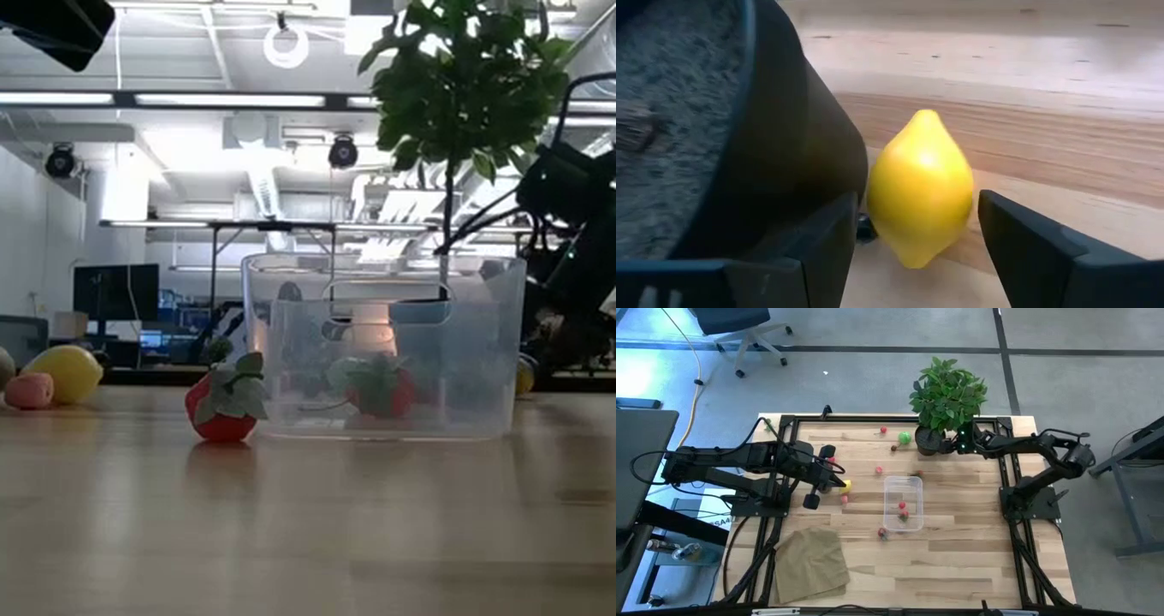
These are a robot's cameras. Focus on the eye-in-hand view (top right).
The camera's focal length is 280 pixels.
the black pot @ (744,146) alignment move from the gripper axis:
4.6 centimeters left / 3.5 centimeters up.
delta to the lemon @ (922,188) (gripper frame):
0.1 centimeters left / 1.1 centimeters up / 0.9 centimeters back.
